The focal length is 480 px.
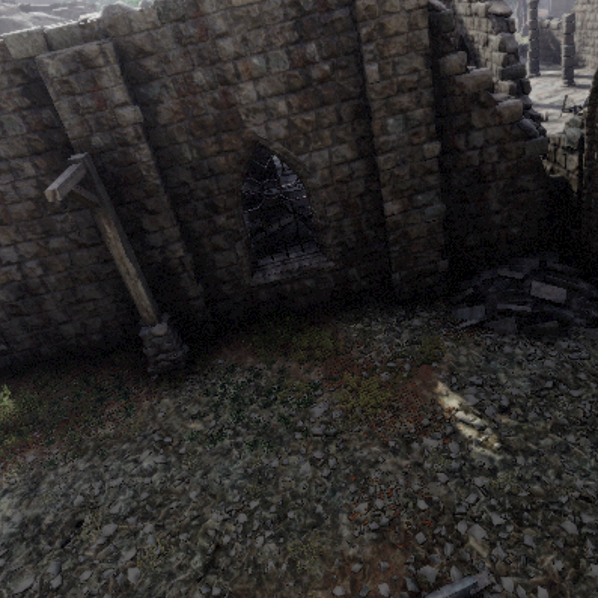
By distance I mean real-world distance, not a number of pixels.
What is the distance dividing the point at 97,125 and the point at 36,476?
618 centimetres

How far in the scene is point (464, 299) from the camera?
10.9 meters

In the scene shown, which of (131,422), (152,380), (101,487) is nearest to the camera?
(101,487)

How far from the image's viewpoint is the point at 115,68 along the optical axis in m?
8.27

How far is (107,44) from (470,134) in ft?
23.4

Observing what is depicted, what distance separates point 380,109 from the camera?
8848mm

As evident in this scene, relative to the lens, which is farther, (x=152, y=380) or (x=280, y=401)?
(x=152, y=380)

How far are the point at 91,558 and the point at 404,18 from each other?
9903mm

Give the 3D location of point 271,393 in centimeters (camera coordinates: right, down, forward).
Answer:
(-46, 174, 977)

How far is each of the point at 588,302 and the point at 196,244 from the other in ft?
28.2

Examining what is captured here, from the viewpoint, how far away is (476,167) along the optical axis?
997 centimetres

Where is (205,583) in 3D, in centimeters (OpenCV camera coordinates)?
(-117, 366, 717)

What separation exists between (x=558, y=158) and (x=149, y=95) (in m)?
8.99

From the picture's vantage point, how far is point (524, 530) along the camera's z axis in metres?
6.87

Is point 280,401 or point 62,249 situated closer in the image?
point 280,401

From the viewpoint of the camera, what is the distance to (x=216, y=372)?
34.7ft

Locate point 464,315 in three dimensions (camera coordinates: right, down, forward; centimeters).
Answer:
(373, 33, 1062)

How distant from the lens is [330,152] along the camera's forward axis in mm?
9601

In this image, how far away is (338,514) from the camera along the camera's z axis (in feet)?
24.9

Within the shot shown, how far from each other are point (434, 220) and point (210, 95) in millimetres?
5335

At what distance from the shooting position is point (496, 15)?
1255 cm

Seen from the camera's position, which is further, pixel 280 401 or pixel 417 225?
pixel 417 225

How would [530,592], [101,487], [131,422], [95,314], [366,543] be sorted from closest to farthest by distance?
[530,592], [366,543], [101,487], [131,422], [95,314]
